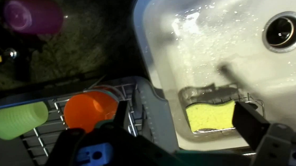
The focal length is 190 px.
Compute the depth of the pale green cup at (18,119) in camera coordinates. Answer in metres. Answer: Its depth is about 0.377 m.
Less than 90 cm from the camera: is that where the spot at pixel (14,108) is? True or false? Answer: true
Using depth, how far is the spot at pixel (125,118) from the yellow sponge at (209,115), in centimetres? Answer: Close to 39.3 cm.
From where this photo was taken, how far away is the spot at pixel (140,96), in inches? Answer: Its depth is about 16.1 in.
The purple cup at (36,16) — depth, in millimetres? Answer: About 342 mm from the camera.
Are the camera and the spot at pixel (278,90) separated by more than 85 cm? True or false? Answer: false
